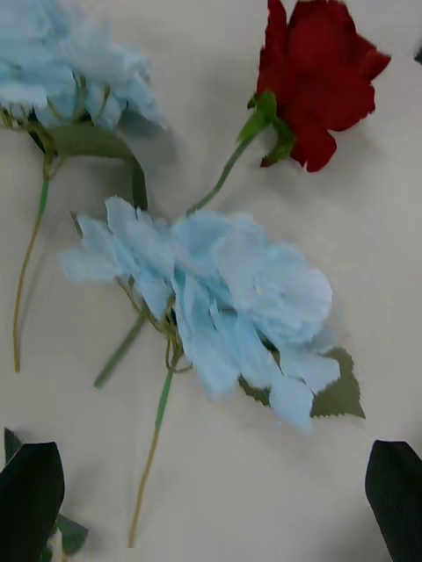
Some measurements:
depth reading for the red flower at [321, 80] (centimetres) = 19
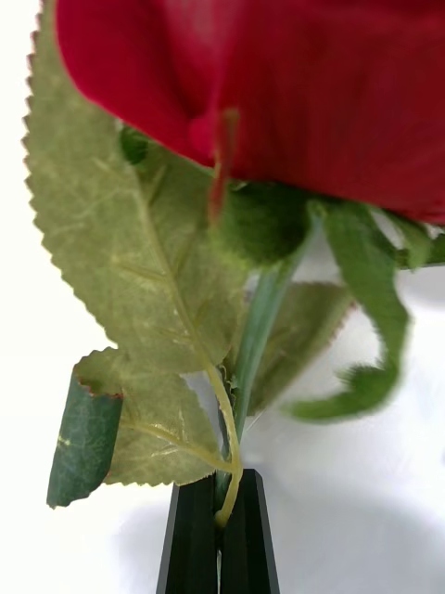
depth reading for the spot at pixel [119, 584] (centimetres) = 13
